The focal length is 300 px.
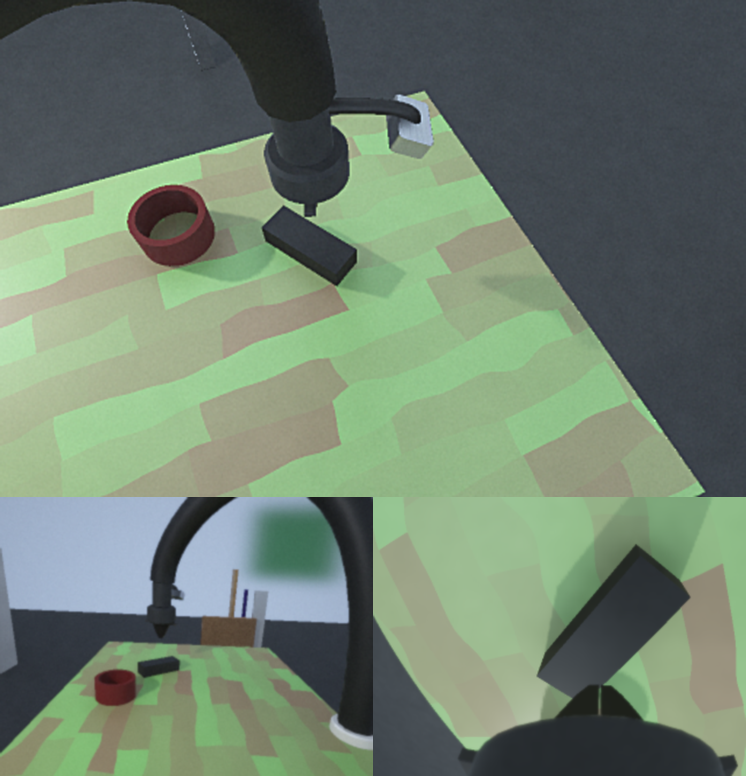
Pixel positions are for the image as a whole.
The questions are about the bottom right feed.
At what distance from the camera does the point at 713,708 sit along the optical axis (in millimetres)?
257

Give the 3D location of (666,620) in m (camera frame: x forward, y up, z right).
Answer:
(0.183, 0.010, 0.069)

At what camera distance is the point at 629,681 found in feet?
0.828

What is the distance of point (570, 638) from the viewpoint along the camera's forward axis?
20.1cm

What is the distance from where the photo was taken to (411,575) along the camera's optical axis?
0.235m

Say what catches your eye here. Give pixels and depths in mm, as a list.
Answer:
- block (613,623): 190 mm

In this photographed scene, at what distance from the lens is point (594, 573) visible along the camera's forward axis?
0.208m

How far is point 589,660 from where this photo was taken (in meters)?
0.207

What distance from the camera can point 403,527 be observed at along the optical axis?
214mm

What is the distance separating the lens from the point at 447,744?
156.0 centimetres
